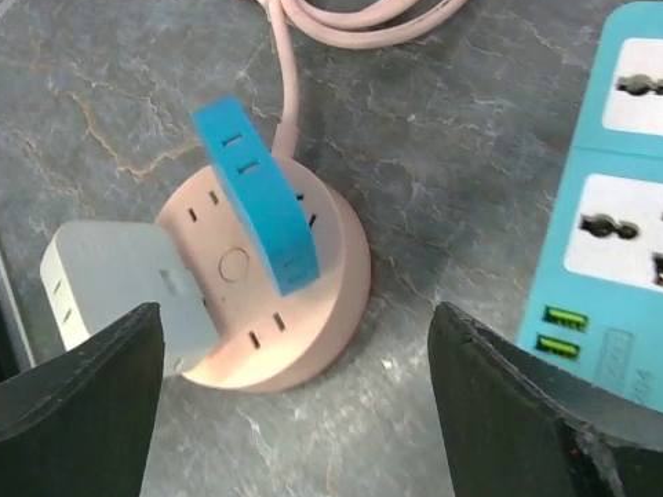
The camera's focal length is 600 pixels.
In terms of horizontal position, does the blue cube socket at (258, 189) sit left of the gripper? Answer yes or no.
yes

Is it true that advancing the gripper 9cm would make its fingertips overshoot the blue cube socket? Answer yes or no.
yes

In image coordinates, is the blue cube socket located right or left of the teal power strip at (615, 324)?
left

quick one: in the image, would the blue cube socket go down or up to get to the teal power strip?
down

